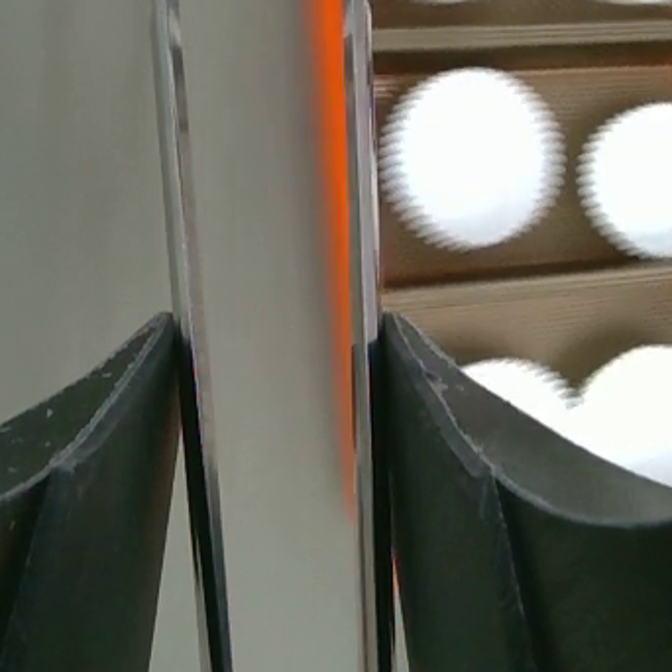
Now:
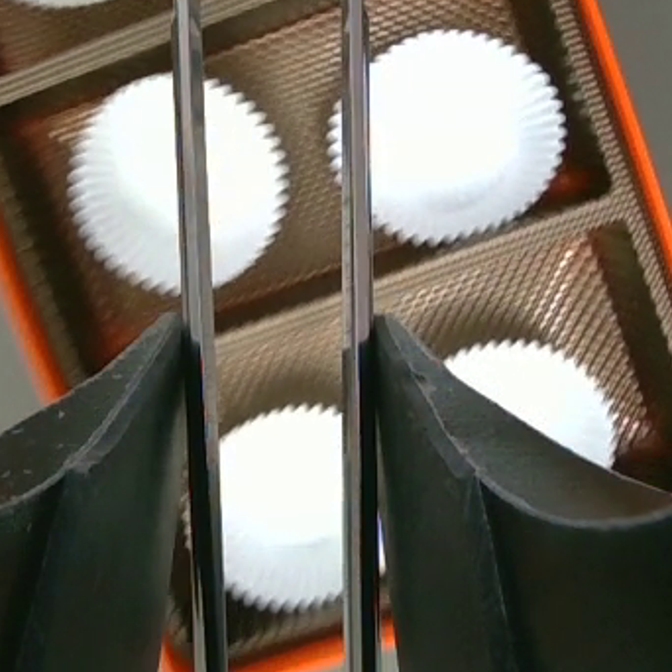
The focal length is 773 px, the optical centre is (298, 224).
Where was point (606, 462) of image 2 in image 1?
out of view
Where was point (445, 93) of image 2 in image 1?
[669, 150]
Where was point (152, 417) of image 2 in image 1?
on the gripper
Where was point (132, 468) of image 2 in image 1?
on the gripper
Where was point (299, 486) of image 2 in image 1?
hidden
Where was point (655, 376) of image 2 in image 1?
out of view
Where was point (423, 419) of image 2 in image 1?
on the gripper
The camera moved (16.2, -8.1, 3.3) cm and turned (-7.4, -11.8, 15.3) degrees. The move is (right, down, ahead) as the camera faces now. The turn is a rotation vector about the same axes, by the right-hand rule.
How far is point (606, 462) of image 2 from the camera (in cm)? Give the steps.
Match in image 1: out of view, so can't triangulate
Depth by eye: about 26.6 cm
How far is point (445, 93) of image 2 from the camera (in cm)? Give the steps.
Match in image 1: (669, 150)
Lens distortion: small
Without the rotation = (669, 150) rotated by (7.4, 11.8, -15.3) degrees = (850, -105)
Shift in x = 850 - 445 = 405 px
Pixels from centre = 850 - 298 = 552 px
Depth = (focal length * move right - pixels from centre * move ahead) / shift = (773 * 16.2 - 552 * 3.3) / 405 = (12522.6 - 1821.6) / 405 = 10701 / 405 = 26.4 cm
